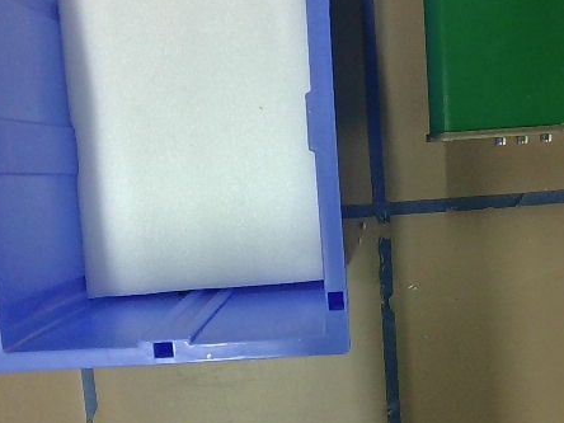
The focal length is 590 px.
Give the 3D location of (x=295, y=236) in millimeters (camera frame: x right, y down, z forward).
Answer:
(9, 18, 412)

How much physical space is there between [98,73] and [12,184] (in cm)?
10.9

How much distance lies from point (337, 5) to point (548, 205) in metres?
0.212

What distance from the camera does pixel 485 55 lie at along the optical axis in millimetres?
357

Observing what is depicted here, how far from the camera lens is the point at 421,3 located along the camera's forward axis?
423 mm

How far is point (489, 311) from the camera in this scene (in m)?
0.433

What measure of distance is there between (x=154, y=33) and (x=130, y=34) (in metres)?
0.017

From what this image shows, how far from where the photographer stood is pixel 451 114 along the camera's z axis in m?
0.362

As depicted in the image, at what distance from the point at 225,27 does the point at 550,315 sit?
31.6 centimetres

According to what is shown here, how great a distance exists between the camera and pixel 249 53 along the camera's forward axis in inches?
16.09

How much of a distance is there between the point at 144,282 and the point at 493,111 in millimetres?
263

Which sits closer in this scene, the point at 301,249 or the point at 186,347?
the point at 186,347

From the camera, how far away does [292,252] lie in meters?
0.413

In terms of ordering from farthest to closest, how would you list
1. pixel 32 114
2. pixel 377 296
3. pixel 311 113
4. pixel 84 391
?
pixel 84 391 > pixel 377 296 > pixel 32 114 > pixel 311 113

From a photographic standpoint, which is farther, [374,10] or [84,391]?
[84,391]

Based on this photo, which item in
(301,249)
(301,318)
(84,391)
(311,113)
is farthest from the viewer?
(84,391)

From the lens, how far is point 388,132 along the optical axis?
432 millimetres

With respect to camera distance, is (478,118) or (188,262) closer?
(478,118)

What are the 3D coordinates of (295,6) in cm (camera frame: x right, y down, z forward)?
(0.9, -13.8, 40.3)

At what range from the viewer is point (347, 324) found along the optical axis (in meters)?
0.313

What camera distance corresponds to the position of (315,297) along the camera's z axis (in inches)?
15.42

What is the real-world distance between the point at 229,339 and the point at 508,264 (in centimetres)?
22.8

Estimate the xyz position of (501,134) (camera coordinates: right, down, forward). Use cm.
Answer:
(13.6, -4.8, 35.9)
